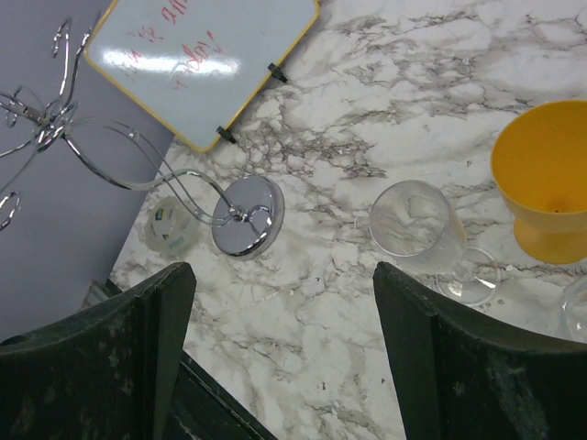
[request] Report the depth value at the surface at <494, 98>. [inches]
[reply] 17.3 in.
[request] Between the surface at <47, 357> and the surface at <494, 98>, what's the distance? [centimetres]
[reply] 50.7 cm.
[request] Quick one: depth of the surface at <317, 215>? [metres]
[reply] 0.537 m.
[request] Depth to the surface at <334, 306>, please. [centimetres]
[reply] 47.7 cm.
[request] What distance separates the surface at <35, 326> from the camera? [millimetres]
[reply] 774 mm.
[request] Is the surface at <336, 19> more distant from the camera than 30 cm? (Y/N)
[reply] Y.
